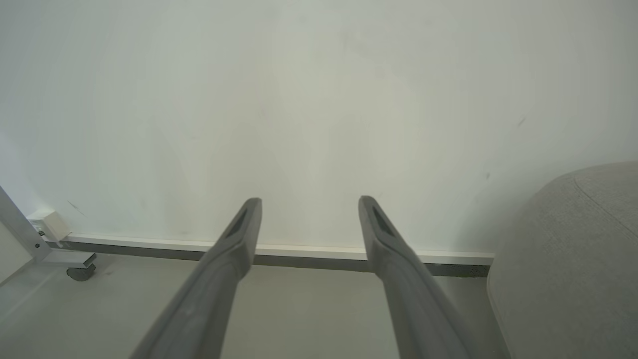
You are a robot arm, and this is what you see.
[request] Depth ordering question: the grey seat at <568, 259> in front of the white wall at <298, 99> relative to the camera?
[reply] Yes.
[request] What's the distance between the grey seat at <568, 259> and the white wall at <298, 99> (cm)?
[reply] Around 38.7 centimeters.
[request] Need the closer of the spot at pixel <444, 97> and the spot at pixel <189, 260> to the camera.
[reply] The spot at pixel <444, 97>.
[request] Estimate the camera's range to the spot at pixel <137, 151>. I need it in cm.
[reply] Around 50.2 centimeters.
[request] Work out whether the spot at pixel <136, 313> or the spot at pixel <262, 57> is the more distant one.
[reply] The spot at pixel <136, 313>.
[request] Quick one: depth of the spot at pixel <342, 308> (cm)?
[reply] Around 49.2 centimeters.
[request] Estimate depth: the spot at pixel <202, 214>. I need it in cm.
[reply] Around 56.1 centimeters.
